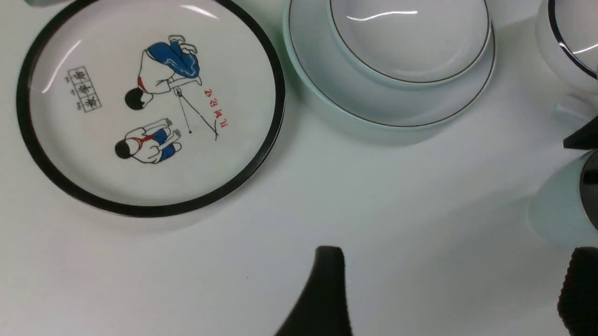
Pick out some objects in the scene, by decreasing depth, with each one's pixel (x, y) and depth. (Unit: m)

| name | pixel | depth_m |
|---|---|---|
| white bowl | [567, 30] | 0.366 |
| white bowl | [412, 43] | 0.360 |
| white bowl | [313, 50] | 0.346 |
| white plate with black rim | [139, 108] | 0.321 |

